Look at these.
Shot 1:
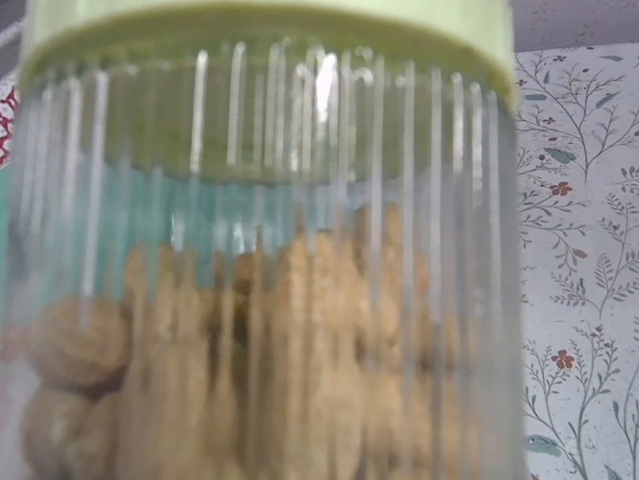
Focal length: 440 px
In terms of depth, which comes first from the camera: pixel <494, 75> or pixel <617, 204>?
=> pixel <494, 75>
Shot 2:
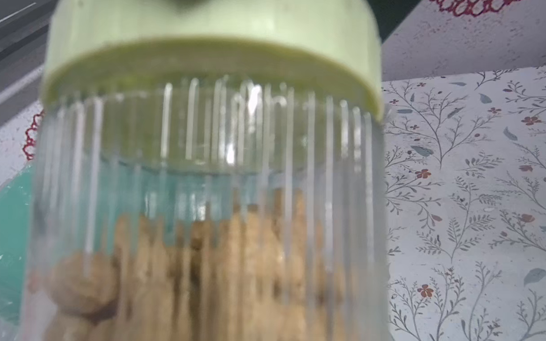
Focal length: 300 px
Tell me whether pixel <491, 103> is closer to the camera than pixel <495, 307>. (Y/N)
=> N
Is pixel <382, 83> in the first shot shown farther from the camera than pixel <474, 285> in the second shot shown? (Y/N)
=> N
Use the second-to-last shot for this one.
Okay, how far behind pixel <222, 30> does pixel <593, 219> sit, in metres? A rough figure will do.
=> 0.40 meters
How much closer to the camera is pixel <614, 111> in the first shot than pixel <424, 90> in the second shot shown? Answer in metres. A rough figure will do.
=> 0.12 meters
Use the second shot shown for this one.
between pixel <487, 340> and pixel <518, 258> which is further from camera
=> pixel <518, 258>
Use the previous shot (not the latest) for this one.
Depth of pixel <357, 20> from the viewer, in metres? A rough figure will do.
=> 0.05 meters
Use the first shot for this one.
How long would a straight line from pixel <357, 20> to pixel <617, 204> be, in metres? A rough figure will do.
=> 0.49 meters
